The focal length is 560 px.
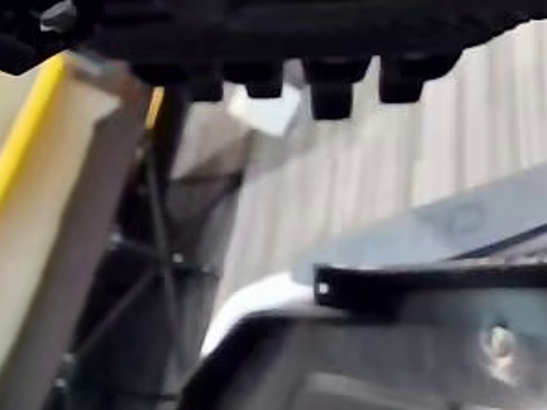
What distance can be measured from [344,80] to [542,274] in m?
0.102

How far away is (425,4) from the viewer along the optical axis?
65 millimetres

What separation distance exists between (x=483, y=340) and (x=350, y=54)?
5.12 inches

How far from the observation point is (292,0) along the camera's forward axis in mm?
64

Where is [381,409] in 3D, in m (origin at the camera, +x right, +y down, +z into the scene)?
(0.036, 0.069, 0.203)

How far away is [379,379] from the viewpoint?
0.206m

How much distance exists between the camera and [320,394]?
0.225 m

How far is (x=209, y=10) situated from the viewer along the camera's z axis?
6.5 centimetres

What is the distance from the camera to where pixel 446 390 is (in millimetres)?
187

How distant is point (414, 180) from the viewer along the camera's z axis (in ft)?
3.201

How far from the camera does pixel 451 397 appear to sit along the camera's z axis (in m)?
0.186

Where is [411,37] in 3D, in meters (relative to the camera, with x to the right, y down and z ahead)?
(0.018, -0.022, 0.073)

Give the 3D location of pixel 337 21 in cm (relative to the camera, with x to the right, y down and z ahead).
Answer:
(0.8, -2.3, 6.9)

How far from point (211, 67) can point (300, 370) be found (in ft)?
0.568

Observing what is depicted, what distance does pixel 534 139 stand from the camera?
84.3 centimetres

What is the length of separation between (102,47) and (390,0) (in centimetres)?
3.9
